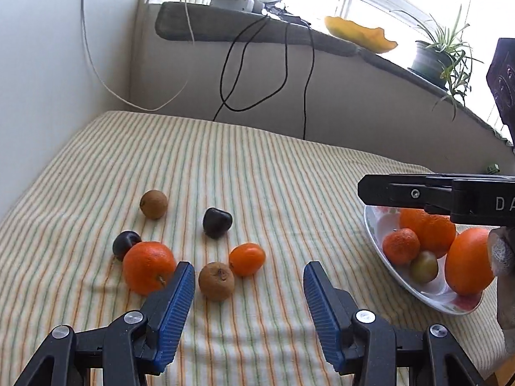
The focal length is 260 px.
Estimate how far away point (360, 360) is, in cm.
6.0
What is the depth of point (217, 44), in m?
0.43
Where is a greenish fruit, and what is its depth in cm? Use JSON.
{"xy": [424, 266], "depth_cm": 20.0}
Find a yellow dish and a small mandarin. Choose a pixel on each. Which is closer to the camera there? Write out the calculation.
Yellow dish: pixel (360, 33), depth: about 43.5 cm
Small mandarin: pixel (247, 259), depth: about 18.4 cm
Comparison: 18.4 < 43.5
Answer: small mandarin
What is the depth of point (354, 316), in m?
0.07
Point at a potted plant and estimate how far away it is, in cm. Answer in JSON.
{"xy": [437, 52], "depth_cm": 43.8}
